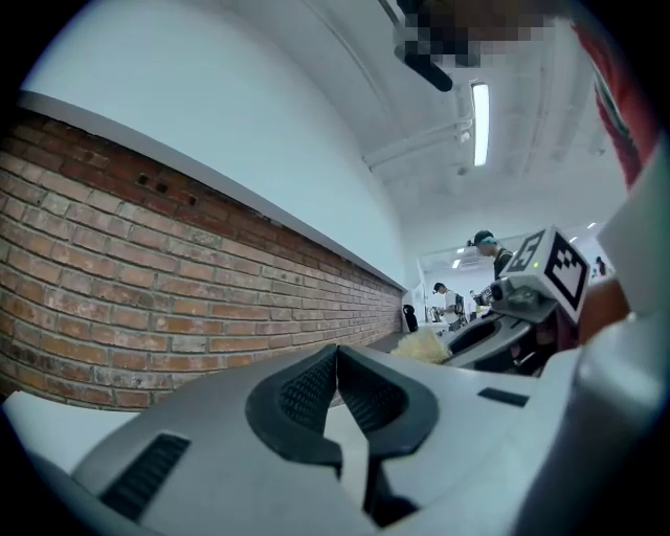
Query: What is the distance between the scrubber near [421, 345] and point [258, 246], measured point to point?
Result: about 0.68 m
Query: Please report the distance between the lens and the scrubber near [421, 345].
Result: about 0.13 m
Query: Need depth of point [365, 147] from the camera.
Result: about 1.91 m
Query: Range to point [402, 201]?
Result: about 2.99 m
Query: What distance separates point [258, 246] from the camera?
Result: about 0.64 m
